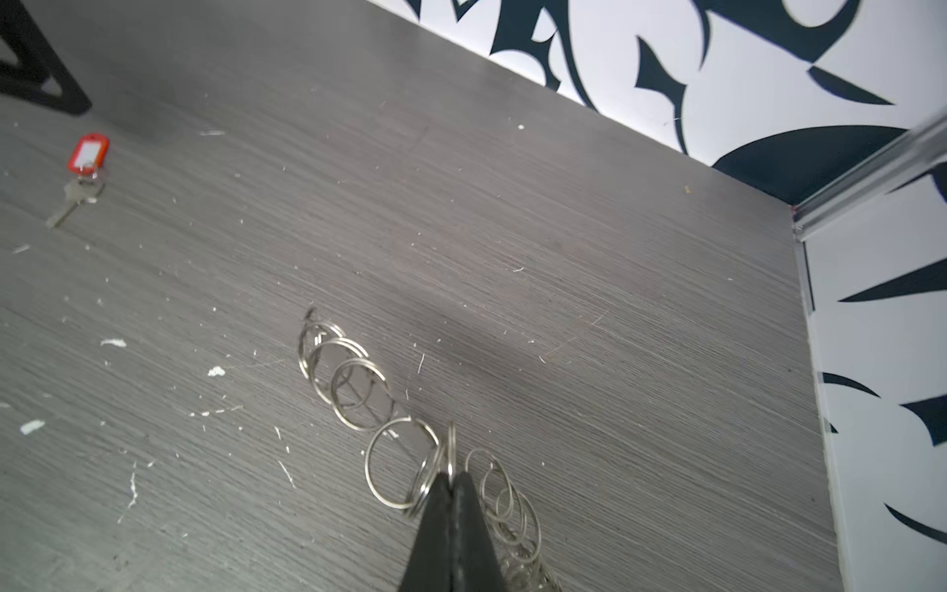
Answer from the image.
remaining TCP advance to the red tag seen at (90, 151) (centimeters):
27.7
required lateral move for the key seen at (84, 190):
left
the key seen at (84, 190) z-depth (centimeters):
29.2
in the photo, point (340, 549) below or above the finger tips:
below
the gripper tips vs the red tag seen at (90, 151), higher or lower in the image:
lower
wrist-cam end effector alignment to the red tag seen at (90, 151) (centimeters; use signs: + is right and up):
-33.4, 6.6
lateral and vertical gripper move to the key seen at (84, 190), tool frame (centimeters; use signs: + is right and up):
-32.1, 3.8
